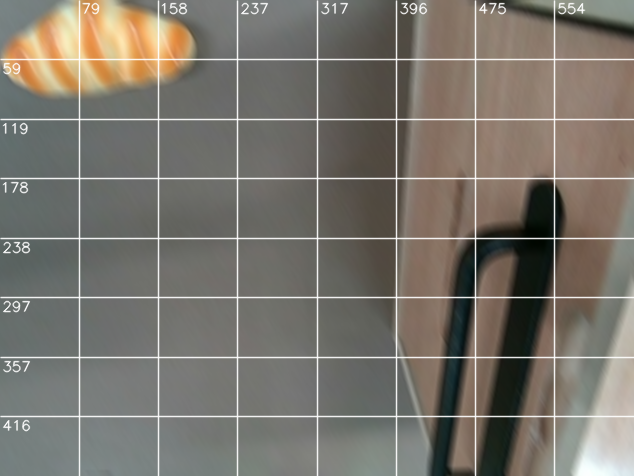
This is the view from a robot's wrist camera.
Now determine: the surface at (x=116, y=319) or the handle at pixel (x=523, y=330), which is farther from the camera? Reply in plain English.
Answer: The surface at (x=116, y=319), I'd say.
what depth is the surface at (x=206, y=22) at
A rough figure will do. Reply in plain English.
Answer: 44 centimeters.
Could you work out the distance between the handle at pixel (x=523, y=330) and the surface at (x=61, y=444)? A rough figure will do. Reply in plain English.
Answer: Best guess: 55 centimeters.
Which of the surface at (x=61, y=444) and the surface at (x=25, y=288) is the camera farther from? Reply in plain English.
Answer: Looks like the surface at (x=61, y=444).
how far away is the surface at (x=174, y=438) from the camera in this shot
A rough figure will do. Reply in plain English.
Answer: It's 61 centimeters away.
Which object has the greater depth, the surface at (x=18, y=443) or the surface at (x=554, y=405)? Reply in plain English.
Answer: It's the surface at (x=18, y=443).
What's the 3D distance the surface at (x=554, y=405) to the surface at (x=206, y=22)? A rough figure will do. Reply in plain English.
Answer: Just about 36 centimeters.
